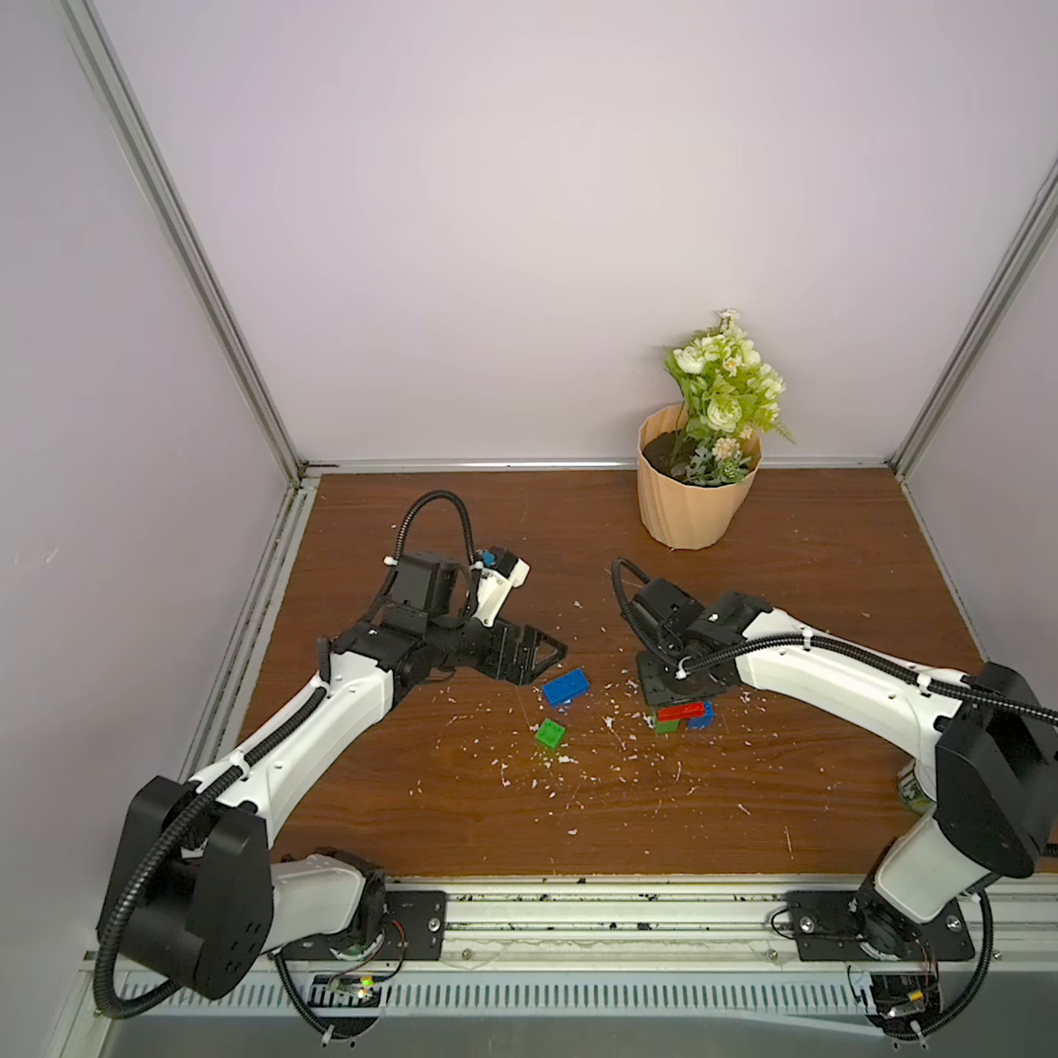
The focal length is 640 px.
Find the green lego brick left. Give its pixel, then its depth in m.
(550, 733), 0.884 m
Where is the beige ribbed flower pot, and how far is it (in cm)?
(680, 515), 100.3 cm
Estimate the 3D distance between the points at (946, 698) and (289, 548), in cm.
103.3
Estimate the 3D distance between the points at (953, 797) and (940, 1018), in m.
0.42
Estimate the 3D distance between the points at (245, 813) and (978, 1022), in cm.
78.5
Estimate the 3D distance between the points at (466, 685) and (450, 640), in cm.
27.2
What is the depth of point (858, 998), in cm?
70.5
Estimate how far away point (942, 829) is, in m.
0.49
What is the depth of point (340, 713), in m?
0.53
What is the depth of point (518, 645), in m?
0.73
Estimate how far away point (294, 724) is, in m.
0.49
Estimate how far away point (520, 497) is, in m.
1.20
